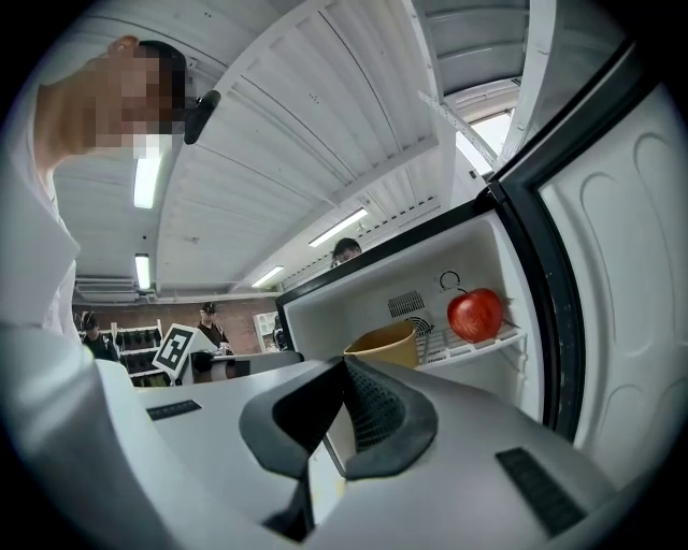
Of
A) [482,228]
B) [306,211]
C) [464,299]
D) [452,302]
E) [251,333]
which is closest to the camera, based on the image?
[482,228]

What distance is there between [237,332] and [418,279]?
16.466 ft

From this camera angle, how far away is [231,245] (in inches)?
102.07

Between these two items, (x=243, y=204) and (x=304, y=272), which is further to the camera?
(x=304, y=272)

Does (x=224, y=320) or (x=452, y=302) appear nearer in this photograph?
(x=452, y=302)

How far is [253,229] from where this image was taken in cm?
244.0

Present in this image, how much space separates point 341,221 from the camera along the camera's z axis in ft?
8.365

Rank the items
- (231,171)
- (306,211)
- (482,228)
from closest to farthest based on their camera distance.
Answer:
(482,228) → (231,171) → (306,211)

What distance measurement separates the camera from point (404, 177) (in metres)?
2.437

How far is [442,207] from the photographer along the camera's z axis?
130.54 inches

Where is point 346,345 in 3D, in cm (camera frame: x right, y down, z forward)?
(0.5, 19.2, 41.7)

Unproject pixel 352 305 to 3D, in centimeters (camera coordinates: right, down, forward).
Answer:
(2.1, 8.9, 45.7)

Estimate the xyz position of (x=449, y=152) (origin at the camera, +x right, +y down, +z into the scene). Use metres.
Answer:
(1.477, -1.724, 1.726)

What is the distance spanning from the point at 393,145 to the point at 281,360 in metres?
2.477

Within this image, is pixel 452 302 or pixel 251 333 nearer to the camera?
pixel 452 302

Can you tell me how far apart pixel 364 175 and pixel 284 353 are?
249.8cm

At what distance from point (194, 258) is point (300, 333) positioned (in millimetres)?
3422

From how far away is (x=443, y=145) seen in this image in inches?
64.21

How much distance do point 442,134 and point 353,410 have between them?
2568mm

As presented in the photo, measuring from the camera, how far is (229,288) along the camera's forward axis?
3.884 m

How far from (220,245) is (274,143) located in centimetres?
203.8

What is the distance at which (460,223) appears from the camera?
0.166 m

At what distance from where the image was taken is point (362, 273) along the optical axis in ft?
0.751
